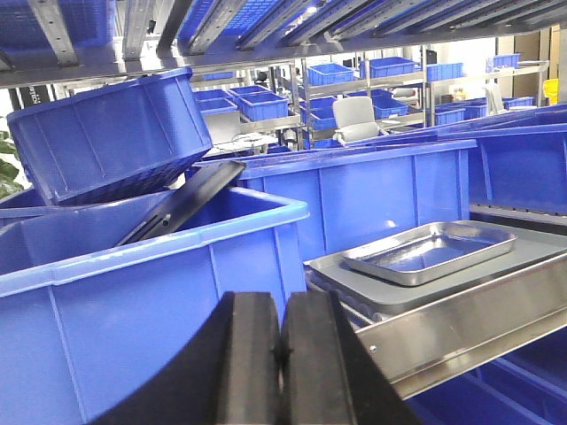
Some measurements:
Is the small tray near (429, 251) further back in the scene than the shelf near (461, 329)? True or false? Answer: true
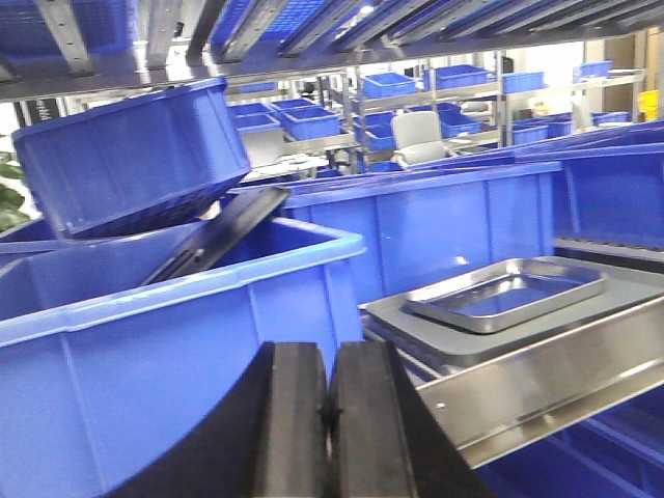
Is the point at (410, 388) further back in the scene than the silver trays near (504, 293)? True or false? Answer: false
